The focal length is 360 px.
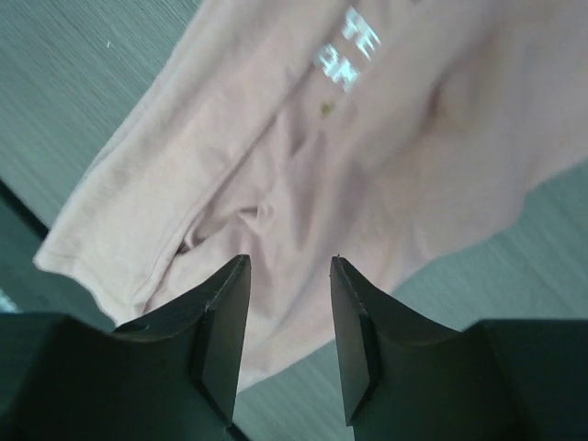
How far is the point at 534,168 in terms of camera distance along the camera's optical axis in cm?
17.7

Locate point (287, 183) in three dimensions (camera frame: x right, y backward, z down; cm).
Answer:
(-0.5, -21.5, -2.2)

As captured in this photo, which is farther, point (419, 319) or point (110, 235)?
point (110, 235)

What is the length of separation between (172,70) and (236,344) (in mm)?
177

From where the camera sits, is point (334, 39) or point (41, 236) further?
point (41, 236)

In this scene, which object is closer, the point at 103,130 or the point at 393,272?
the point at 393,272

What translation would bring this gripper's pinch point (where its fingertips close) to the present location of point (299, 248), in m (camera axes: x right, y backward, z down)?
(0.006, -0.081, 0.000)

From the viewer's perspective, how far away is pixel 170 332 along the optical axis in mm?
68

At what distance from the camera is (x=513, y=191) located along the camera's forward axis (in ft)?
0.604

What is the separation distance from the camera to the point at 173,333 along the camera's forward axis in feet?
0.217

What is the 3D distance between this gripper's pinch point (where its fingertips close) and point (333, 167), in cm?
7.8

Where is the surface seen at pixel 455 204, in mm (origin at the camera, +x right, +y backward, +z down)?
(86, -194, -8)

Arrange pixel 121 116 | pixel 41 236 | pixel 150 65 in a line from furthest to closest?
pixel 41 236 > pixel 121 116 > pixel 150 65

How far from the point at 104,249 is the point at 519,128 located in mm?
307

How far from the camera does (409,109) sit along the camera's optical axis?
0.183 m

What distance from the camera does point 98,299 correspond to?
1.034 ft

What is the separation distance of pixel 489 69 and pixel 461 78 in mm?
12

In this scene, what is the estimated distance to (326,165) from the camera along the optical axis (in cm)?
20.6

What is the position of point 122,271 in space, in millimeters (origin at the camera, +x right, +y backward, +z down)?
(-146, -303, 44)

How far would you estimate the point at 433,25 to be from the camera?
0.544ft

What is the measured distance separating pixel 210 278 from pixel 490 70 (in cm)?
15.6

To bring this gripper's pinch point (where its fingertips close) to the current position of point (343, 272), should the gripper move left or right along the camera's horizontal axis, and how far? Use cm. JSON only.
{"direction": "right", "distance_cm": 1.9}

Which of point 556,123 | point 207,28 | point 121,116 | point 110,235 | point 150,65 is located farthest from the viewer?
point 110,235

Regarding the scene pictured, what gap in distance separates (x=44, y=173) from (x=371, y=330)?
316 millimetres

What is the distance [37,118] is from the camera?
0.896 feet

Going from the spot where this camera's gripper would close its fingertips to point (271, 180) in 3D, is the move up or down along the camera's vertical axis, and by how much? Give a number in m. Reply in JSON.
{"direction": "up", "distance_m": 0.042}

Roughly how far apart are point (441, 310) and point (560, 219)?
0.085 m
